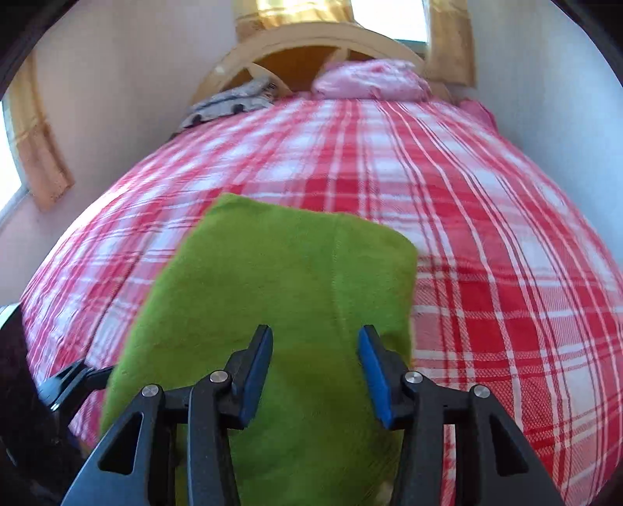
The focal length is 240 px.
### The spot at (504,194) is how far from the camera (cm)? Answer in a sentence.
In this image, the depth of the spot at (504,194) is roughly 25.9 centimeters.

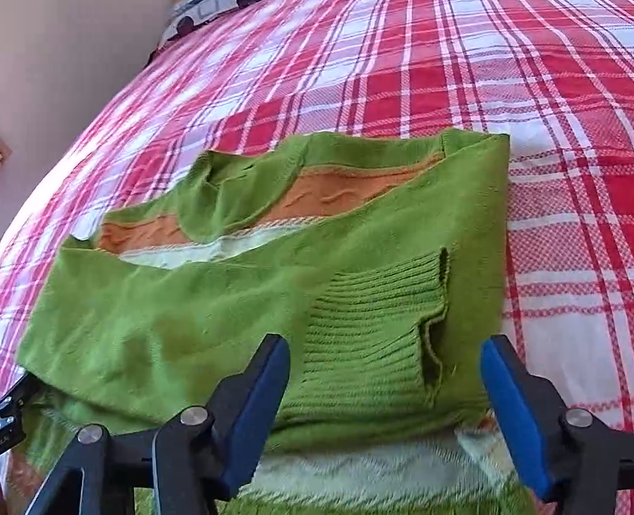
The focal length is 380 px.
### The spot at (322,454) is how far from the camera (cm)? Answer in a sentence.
In this image, the depth of the spot at (322,454) is roughly 14.5 centimeters.

